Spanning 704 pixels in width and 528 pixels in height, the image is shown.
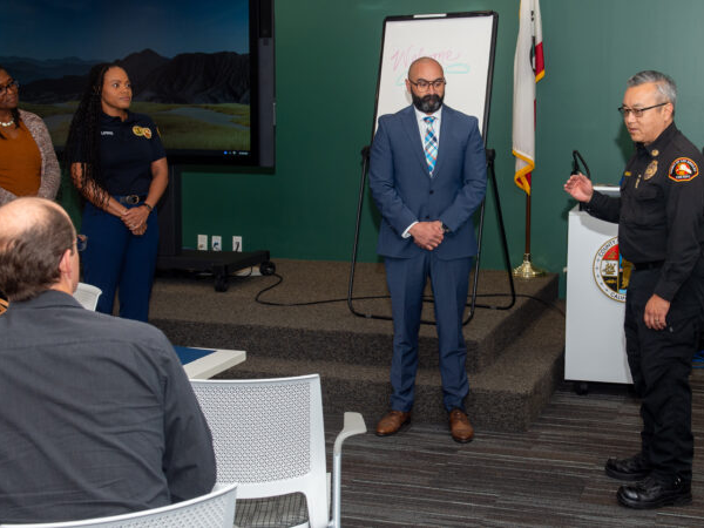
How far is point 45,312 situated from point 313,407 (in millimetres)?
740

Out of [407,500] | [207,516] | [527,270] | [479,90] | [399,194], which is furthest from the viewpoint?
[527,270]

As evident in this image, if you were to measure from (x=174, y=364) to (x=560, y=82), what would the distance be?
16.1ft

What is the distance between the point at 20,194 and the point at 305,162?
116 inches

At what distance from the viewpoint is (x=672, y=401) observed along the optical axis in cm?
323

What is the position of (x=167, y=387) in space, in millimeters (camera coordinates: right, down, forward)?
(-321, 215, 1576)

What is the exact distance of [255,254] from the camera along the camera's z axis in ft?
19.5

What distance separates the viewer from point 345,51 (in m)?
6.48

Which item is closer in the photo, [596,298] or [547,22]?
[596,298]

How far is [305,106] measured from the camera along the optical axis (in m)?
6.63

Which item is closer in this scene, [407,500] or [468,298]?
[407,500]

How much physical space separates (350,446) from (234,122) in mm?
2675

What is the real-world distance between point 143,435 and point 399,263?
96.4 inches

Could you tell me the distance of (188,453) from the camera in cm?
164

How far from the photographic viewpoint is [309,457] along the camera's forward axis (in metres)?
2.15

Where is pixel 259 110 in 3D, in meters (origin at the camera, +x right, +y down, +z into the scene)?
(-0.57, -0.94, 5.58)

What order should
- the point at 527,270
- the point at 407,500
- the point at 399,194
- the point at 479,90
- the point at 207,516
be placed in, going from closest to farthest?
the point at 207,516 → the point at 407,500 → the point at 399,194 → the point at 479,90 → the point at 527,270

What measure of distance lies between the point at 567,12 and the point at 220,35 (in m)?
2.25

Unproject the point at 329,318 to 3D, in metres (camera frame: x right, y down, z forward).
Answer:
(-0.12, 0.29, 4.81)

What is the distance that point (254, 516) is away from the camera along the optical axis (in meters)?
2.14

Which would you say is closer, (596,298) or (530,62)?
(596,298)

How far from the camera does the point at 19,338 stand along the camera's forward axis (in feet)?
4.90

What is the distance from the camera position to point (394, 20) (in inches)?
211
